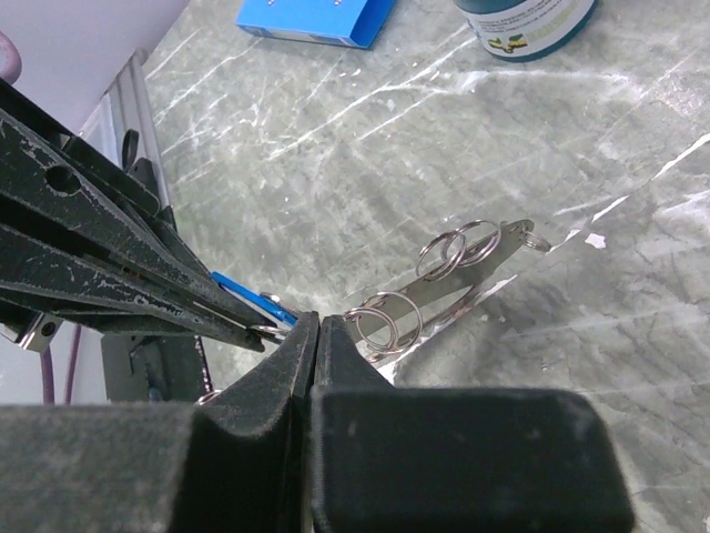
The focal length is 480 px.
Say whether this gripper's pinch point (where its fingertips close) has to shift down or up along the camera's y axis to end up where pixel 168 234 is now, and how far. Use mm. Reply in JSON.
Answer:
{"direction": "up", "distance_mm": 31}

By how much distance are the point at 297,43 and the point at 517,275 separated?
27.5cm

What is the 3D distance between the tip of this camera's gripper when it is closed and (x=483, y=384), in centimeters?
11.1

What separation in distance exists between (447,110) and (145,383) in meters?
0.309

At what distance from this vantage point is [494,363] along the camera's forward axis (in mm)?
226

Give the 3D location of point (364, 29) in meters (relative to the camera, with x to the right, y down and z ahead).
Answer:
(0.006, -0.161, 0.326)

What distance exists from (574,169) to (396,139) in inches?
4.35

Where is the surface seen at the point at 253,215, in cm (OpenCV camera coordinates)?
(-7.8, -3.9, 36.6)

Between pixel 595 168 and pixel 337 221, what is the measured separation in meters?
0.151

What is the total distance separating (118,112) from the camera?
0.584 meters

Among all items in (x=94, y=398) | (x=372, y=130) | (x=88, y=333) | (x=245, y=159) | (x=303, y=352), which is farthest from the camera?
(x=88, y=333)

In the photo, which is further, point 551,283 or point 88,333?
point 88,333

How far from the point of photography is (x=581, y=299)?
21.1 cm

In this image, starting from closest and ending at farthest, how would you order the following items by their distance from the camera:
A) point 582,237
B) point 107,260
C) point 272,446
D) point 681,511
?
point 272,446
point 107,260
point 681,511
point 582,237

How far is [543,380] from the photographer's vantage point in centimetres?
21.2

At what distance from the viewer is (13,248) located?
5.24 inches

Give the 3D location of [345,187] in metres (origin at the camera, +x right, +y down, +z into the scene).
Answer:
(-0.006, -0.052, 0.315)

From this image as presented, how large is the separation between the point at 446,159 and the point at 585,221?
8.5cm

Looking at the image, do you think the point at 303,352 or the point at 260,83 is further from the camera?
the point at 260,83

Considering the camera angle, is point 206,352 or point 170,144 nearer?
point 206,352

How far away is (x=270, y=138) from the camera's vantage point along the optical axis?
14.93 inches

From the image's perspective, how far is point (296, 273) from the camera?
1.055 feet

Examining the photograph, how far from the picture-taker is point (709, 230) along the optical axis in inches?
7.46

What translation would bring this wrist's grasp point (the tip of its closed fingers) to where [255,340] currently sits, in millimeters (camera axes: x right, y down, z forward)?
(-24, 7, 13)

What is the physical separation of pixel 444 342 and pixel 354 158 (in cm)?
13.9

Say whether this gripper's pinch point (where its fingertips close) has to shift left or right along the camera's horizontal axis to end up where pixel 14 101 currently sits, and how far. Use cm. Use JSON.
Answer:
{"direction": "left", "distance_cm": 10.6}

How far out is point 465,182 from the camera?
0.858ft
